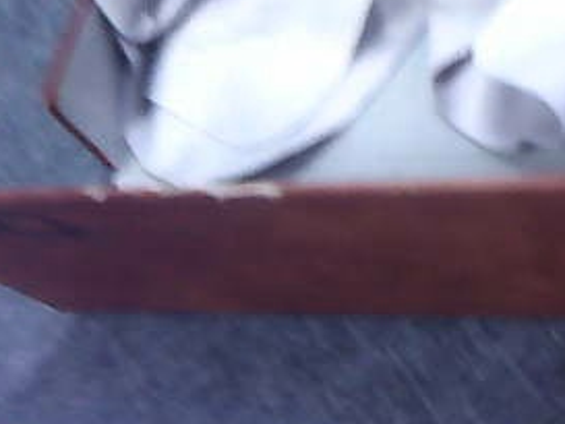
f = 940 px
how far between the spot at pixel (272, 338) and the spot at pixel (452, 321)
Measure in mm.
approx. 35 millimetres
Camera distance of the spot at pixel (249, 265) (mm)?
approx. 154 millimetres
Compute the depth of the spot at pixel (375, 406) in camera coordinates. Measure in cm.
approx. 17.0 centimetres
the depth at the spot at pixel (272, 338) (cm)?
approx. 18.2 centimetres
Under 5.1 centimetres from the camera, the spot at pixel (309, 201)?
no
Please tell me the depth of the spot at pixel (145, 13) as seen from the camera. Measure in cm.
approx. 20.7 centimetres
